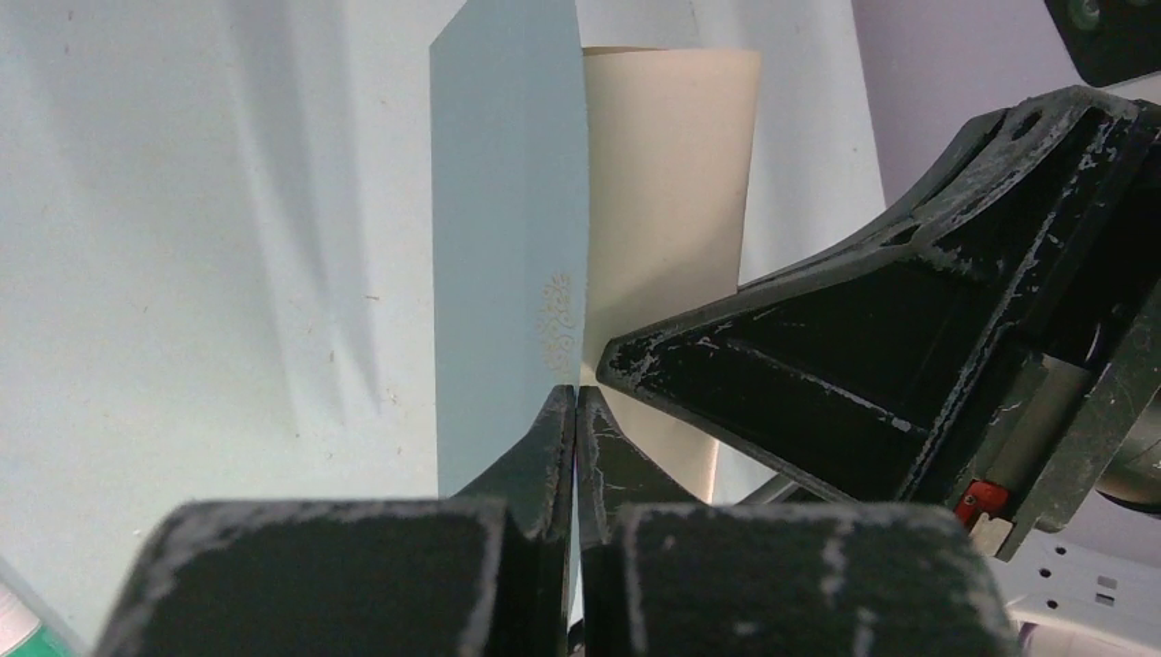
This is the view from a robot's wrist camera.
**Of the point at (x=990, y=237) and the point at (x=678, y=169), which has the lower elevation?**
It's the point at (x=678, y=169).

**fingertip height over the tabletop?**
The tips are 201 millimeters up.

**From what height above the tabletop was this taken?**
It's 323 millimeters up.

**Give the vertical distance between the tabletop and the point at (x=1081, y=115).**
It's 288 millimeters up.

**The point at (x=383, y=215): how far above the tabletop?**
Its height is 0 millimeters.

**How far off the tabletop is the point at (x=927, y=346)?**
Its height is 261 millimeters.

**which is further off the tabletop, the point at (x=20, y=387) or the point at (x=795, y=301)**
The point at (x=795, y=301) is higher.

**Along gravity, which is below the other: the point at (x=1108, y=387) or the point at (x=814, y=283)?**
The point at (x=814, y=283) is lower.

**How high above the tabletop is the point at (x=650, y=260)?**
Its height is 210 millimeters.

